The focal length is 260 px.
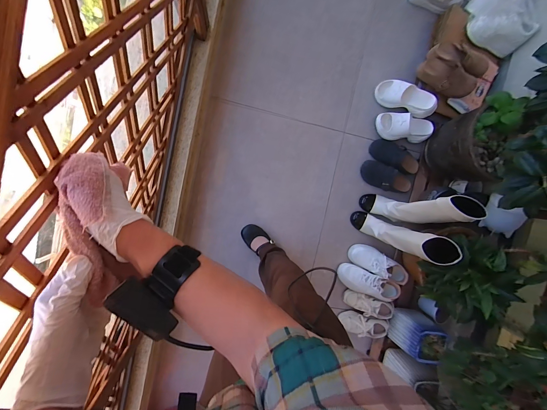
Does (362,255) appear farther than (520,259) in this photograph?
Yes

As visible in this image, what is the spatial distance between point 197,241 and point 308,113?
0.72 metres

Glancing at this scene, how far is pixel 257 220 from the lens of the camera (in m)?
1.16

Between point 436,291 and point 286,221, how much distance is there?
0.62 meters

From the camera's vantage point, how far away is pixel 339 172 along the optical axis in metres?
1.16

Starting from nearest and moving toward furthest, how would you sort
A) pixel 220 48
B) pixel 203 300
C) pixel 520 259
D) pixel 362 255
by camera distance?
pixel 203 300
pixel 520 259
pixel 220 48
pixel 362 255

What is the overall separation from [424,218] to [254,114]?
78.3 cm

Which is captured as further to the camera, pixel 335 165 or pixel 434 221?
pixel 335 165

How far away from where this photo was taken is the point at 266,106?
1076mm

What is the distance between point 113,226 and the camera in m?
0.27

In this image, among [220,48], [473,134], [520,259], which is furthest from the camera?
[220,48]

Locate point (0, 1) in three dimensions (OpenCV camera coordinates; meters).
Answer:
(-0.193, -0.144, 0.182)

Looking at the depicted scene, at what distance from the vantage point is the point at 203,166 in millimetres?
1092

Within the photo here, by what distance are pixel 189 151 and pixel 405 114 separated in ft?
2.87

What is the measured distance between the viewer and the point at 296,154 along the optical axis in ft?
3.67

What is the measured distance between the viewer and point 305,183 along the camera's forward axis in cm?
114.7

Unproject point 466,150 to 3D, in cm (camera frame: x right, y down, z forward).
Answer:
(67.9, -19.2, 90.8)

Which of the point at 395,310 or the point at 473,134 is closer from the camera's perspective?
the point at 473,134

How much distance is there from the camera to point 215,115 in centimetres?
106.6

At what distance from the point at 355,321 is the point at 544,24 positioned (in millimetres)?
1383

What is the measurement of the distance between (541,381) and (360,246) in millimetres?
646

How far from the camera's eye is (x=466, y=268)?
32.90 inches

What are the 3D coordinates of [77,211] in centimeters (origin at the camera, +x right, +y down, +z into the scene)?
(-21.1, 0.7, 27.8)
